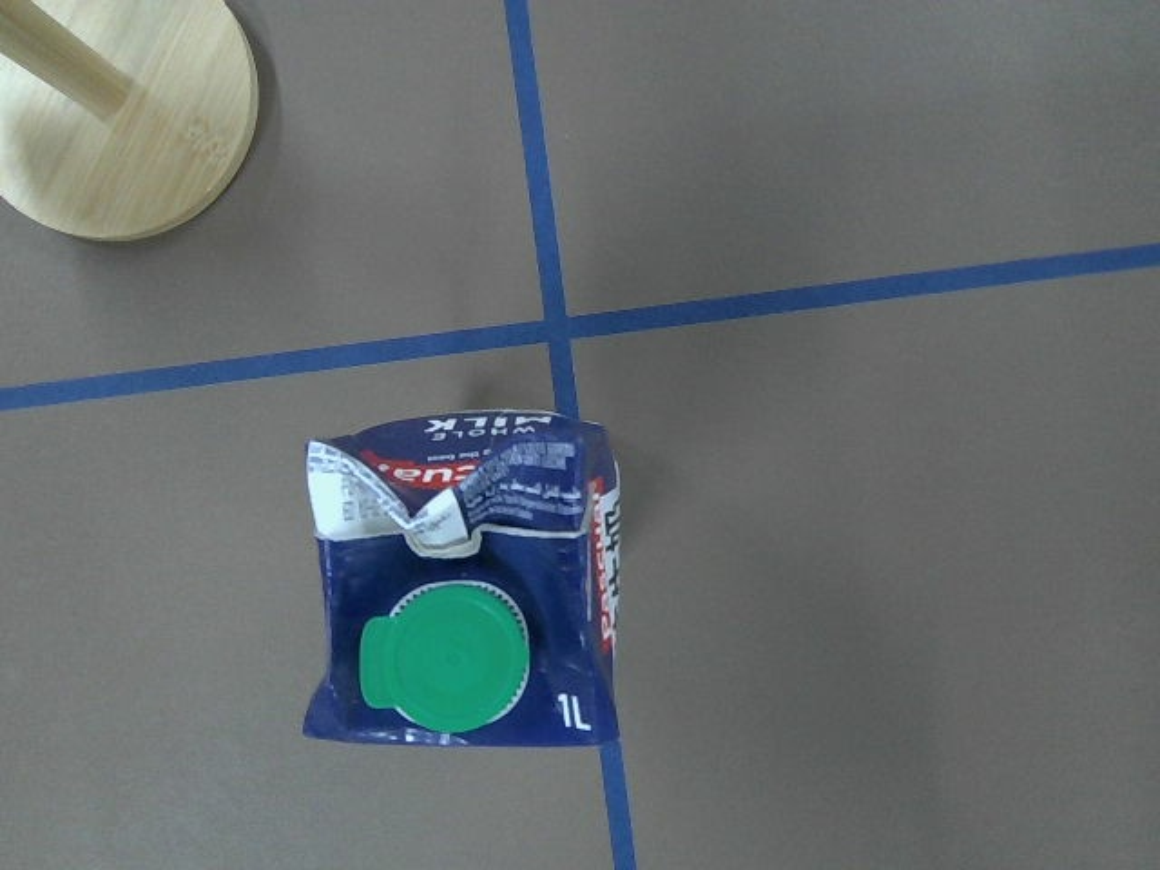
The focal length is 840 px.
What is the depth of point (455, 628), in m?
0.184
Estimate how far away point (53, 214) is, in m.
0.367
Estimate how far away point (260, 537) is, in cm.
38.1
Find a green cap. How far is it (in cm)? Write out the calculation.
Location: (444, 666)
Opposite edges: (359, 657), (530, 657)
Size in the image = 530 - 359 = 171 px
Physical size ≈ 3.7 cm
Distance from the camera = focal length × physical size / size in the image = 840 × 3.7 / 171 = 18.2 cm
